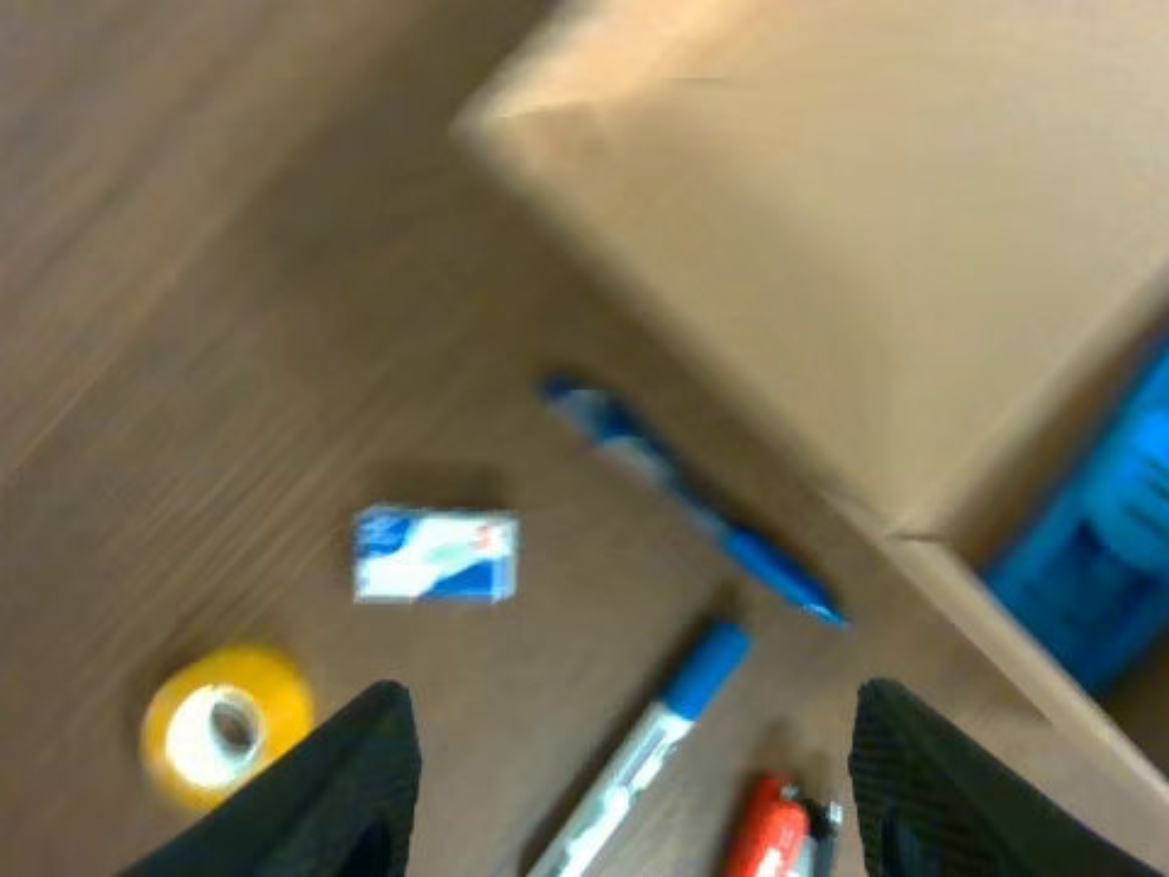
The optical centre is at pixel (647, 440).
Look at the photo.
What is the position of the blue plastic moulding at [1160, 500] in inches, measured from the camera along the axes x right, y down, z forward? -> (7.0, 0.8, 10.6)
